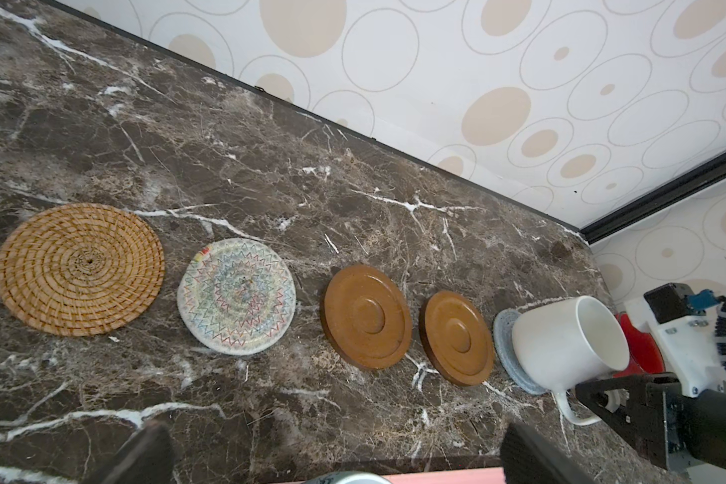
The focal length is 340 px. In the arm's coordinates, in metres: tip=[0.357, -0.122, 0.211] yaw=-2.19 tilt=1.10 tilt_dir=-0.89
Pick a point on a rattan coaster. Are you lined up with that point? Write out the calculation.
Rattan coaster: pixel (78, 274)
Going straight down, the gripper lands at: (206, 472)
Error right in the image: about -0.119 m
Error up in the image: about 0.121 m
Image right, in the arm's axes = (cos(yaw), sin(yaw)) = (cos(-2.19), sin(-2.19)) = (-0.580, -0.814)
Image up, in the arm's axes = (-sin(yaw), cos(yaw)) = (0.814, -0.580)
Move = error right * image right + error up * image up = -0.119 * (-0.580, -0.814) + 0.121 * (0.814, -0.580) = (0.168, 0.027) m
Target = tip + move = (0.357, -0.122) + (0.168, 0.027) = (0.525, -0.095) m
Length of the move = sqrt(0.168^2 + 0.027^2) = 0.170 m
Lined up (within 0.02 m)? 0.170 >= 0.02, so no
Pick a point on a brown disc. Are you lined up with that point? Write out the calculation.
Brown disc: pixel (366, 318)
Going straight down, the gripper lands at: (206, 472)
Error right in the image: about 0.139 m
Error up in the image: about 0.134 m
Image right, in the arm's axes = (cos(yaw), sin(yaw)) = (cos(-2.19), sin(-2.19)) = (-0.580, -0.814)
Image up, in the arm's axes = (-sin(yaw), cos(yaw)) = (0.814, -0.580)
Move = error right * image right + error up * image up = 0.139 * (-0.580, -0.814) + 0.134 * (0.814, -0.580) = (0.028, -0.191) m
Target = tip + move = (0.357, -0.122) + (0.028, -0.191) = (0.385, -0.313) m
Length of the move = sqrt(0.028^2 + (-0.191)^2) = 0.193 m
Lined up (within 0.02 m)? 0.193 >= 0.02, so no
